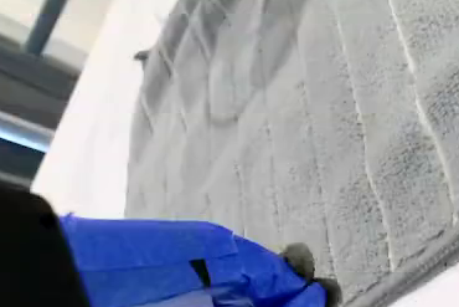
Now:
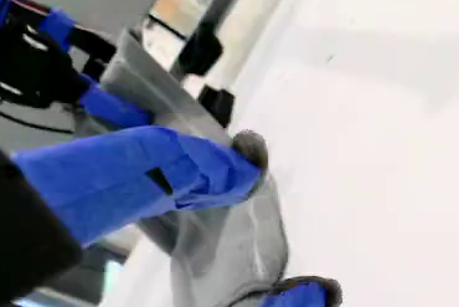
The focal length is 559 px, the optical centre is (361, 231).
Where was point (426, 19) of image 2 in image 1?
out of view
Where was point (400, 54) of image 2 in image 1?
out of view
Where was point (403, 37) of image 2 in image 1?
out of view
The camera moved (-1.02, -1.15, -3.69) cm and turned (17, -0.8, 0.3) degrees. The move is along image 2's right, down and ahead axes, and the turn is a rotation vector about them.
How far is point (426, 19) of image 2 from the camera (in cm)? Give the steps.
Same point in image 1: out of view, so can't triangulate
Depth by eye ≈ 38.5 cm
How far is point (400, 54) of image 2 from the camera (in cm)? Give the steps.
Same point in image 1: out of view, so can't triangulate
Depth by eye ≈ 39.1 cm
